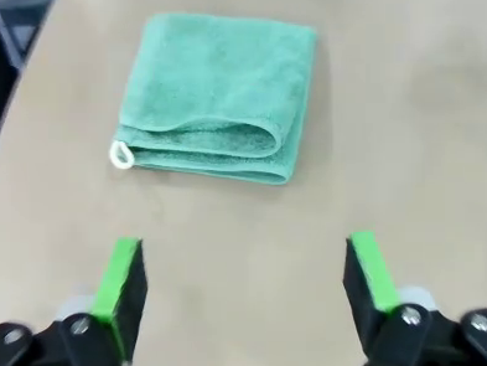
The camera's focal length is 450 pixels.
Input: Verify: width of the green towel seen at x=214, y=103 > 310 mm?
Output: No
